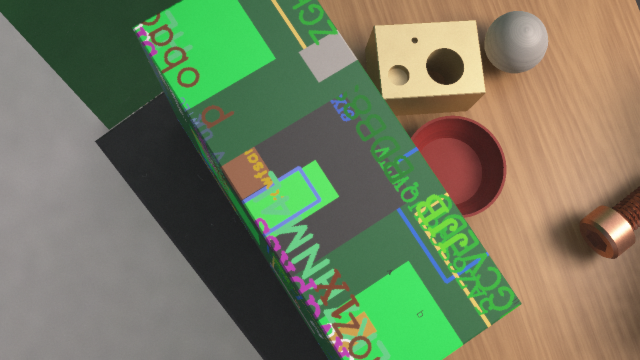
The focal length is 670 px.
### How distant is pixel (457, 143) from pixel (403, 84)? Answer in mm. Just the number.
59

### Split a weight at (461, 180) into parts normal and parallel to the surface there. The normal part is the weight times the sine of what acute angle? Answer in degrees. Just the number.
90

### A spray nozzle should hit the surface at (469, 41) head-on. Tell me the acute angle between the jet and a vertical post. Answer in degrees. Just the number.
0

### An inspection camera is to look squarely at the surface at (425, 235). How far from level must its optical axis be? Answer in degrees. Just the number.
90

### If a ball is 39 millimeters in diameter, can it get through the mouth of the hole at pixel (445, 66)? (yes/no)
no

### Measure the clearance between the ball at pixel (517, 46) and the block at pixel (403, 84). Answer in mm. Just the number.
12

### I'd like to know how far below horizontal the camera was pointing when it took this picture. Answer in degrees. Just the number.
79

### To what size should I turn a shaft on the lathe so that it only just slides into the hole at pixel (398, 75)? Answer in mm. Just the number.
13

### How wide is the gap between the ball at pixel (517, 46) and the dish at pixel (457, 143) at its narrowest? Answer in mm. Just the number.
40

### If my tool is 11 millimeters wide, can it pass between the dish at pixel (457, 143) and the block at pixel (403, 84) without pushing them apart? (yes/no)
no

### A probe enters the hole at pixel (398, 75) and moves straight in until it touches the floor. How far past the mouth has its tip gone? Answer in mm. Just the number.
6

